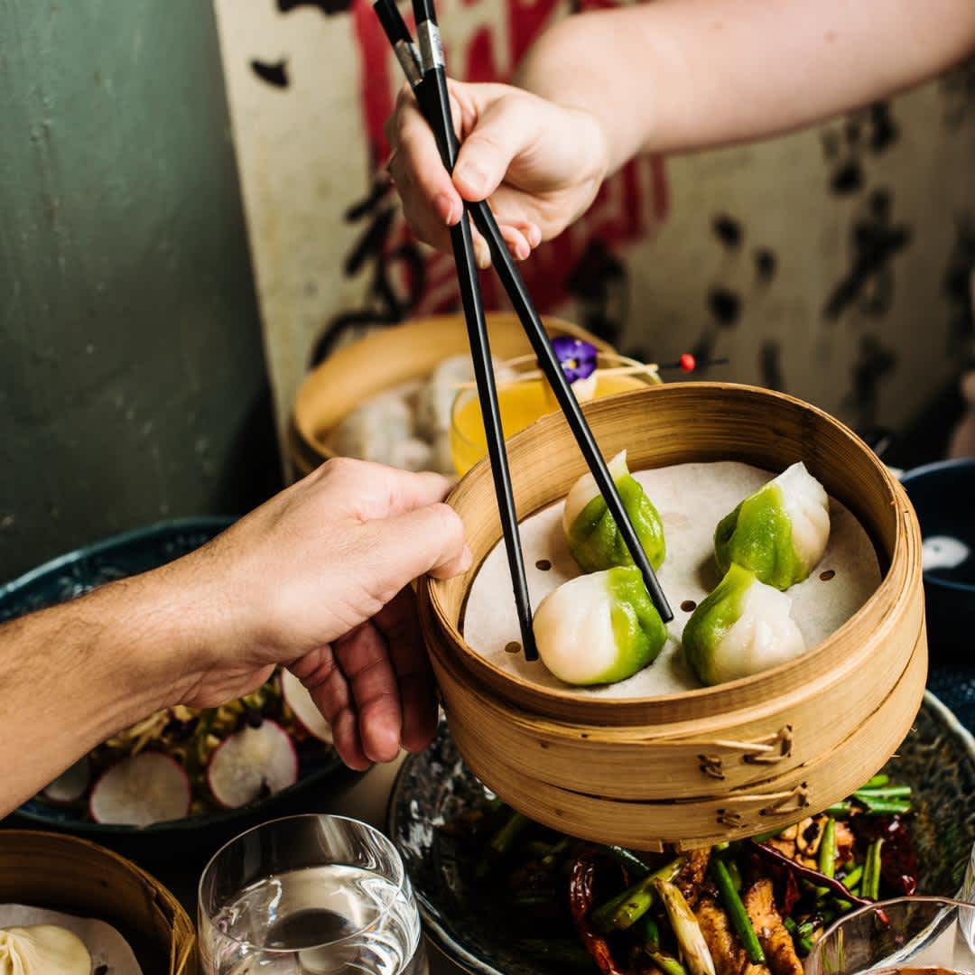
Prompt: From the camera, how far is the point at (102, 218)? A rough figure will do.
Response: 101 centimeters.

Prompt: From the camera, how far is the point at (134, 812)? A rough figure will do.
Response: 82 centimeters.

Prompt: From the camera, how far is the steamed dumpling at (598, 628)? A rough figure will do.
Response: 63 centimeters.

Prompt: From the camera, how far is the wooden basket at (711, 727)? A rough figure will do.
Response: 59 centimeters.

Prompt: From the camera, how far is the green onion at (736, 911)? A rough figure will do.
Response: 69 centimeters.

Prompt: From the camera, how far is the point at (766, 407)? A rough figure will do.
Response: 71 centimeters.

